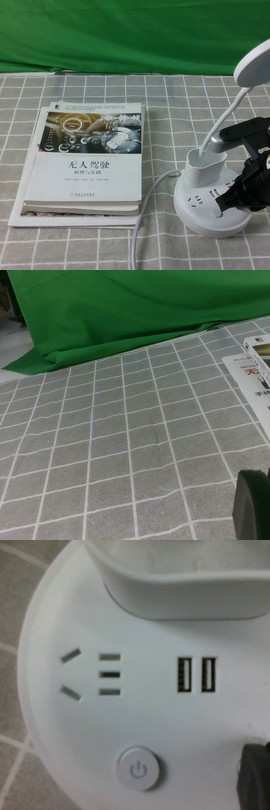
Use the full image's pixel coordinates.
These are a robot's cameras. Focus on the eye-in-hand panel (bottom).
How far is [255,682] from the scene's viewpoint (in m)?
0.123

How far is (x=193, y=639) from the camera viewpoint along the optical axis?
122 mm

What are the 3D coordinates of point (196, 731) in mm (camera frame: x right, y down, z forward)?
(22, 20, 123)

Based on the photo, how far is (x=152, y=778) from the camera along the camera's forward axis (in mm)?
121

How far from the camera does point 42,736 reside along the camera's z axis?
0.127m

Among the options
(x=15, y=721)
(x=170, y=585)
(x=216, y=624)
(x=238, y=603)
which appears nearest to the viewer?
(x=170, y=585)

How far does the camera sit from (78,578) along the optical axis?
12.2 centimetres

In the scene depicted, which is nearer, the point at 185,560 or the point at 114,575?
the point at 114,575

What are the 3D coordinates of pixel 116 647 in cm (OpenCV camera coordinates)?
(-0.7, -1.0, 12.2)

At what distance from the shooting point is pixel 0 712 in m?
0.152

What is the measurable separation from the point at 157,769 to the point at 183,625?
0.052 metres

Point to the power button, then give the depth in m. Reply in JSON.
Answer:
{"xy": [137, 768], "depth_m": 0.121}

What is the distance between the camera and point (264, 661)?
0.401ft

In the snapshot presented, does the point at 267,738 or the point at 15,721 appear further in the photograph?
the point at 15,721

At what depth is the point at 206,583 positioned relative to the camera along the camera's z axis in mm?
69

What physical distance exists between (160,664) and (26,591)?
2.74 inches

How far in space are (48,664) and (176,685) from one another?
1.85 inches
